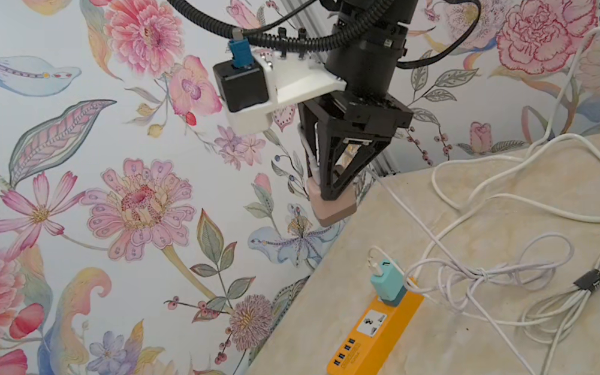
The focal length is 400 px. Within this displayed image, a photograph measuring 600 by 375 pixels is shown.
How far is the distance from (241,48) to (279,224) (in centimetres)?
52.4

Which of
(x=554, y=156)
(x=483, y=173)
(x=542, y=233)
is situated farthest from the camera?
(x=483, y=173)

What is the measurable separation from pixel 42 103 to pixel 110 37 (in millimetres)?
136

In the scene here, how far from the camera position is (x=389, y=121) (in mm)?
304

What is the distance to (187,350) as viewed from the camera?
0.637 meters

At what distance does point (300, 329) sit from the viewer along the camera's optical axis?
655mm

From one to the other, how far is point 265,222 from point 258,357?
22.0cm

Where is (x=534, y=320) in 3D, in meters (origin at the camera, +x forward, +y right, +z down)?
(0.409, 0.254, 0.135)

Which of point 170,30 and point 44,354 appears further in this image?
point 170,30

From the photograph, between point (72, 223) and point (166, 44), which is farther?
point (166, 44)

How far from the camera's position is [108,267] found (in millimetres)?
587

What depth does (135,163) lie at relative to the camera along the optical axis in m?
0.631

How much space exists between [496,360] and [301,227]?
0.466m

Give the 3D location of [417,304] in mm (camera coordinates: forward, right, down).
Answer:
(534, 161, 148)

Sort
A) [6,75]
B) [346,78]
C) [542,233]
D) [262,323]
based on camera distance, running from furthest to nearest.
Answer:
[262,323] > [6,75] > [542,233] > [346,78]

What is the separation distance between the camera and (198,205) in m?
0.682

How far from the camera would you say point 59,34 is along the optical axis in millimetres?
593

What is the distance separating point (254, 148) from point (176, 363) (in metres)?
0.360

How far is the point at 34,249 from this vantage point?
0.539 m

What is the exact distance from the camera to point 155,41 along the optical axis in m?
0.677

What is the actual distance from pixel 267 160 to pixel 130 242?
0.277 meters

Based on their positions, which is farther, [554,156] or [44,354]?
[554,156]

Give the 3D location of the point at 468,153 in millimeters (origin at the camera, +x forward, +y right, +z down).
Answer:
(841, 368, -71)
